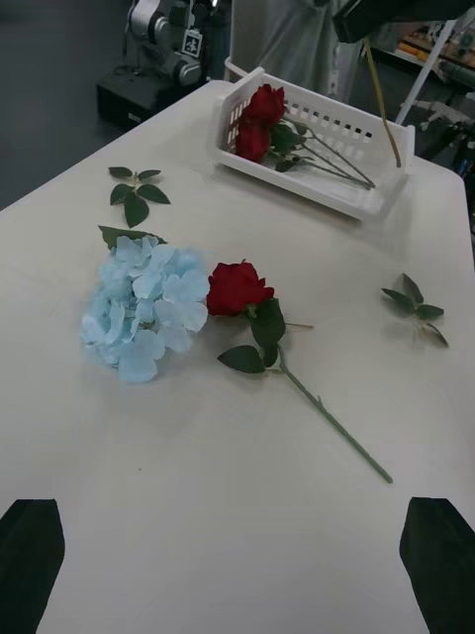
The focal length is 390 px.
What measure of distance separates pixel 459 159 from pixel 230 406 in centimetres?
118.5

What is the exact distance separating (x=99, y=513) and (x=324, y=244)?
1.708 ft

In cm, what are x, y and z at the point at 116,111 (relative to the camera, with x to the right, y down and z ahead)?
(-69.2, -119.7, 223.8)

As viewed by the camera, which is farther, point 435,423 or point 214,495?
point 435,423

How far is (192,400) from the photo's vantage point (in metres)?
0.42

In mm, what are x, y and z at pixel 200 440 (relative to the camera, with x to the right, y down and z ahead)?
(-36, 126, 397)

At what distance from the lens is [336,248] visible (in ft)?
2.19

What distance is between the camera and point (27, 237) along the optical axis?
52.4 centimetres

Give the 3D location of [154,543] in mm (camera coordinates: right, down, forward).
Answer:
(-69, 194, 330)

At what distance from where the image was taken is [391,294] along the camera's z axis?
1.974 ft

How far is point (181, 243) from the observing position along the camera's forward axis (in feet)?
1.93

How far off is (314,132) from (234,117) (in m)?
0.22

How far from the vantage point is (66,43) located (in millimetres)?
2946

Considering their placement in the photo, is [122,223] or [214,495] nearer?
[214,495]

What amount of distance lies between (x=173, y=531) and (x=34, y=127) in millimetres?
2393

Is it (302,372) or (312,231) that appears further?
(312,231)

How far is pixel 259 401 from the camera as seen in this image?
44.1 cm

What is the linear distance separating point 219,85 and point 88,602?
1118mm

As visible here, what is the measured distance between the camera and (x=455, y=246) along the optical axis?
766 millimetres

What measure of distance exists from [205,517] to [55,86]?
290.3cm

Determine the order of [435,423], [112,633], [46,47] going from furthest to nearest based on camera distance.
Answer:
[46,47] > [435,423] > [112,633]

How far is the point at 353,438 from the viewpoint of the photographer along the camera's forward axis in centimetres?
43.5

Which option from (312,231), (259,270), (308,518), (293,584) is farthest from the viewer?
(312,231)
